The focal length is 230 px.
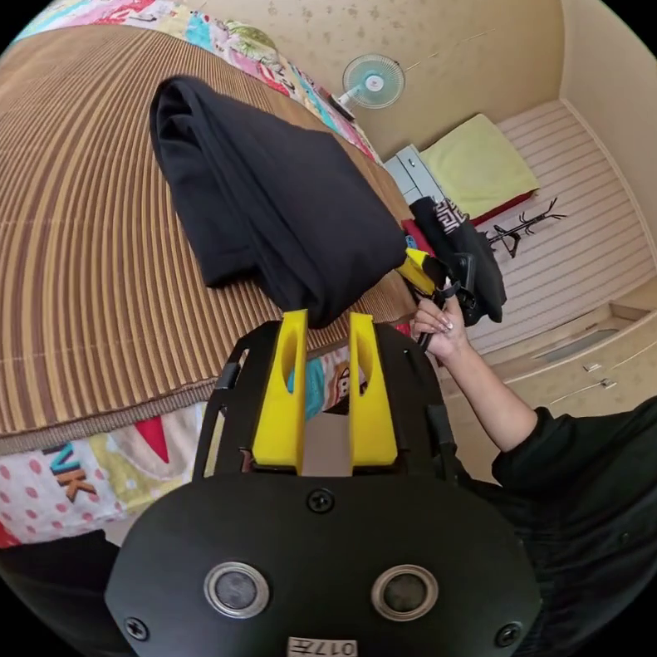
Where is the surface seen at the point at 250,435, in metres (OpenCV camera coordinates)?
(-0.024, 0.034, 0.067)

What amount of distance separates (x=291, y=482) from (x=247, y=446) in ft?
0.068

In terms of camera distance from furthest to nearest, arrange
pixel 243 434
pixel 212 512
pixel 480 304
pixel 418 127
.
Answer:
pixel 418 127 > pixel 480 304 > pixel 243 434 > pixel 212 512

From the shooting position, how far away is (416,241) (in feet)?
2.200

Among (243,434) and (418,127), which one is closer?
(243,434)

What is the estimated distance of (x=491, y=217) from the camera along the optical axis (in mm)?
1980

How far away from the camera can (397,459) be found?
0.063 meters

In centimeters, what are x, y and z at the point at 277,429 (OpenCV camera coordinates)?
(-1.6, 3.2, 7.0)

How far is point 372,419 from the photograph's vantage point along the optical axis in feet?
0.240

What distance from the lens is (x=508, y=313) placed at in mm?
2144

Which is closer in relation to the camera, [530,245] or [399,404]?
[399,404]

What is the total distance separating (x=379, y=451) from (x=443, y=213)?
27.49 inches

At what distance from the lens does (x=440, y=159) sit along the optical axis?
192.8 centimetres

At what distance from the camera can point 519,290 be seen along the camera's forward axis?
2010 millimetres

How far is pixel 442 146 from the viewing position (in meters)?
1.875

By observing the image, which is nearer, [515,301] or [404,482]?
[404,482]

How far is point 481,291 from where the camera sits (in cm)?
58.0

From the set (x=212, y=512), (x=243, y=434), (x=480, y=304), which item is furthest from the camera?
(x=480, y=304)

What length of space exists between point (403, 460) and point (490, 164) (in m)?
2.833

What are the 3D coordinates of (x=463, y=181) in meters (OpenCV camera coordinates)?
(1.381, -1.489, 1.875)

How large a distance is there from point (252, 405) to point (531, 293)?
2.913 m

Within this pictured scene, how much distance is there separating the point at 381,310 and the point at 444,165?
2.463 metres
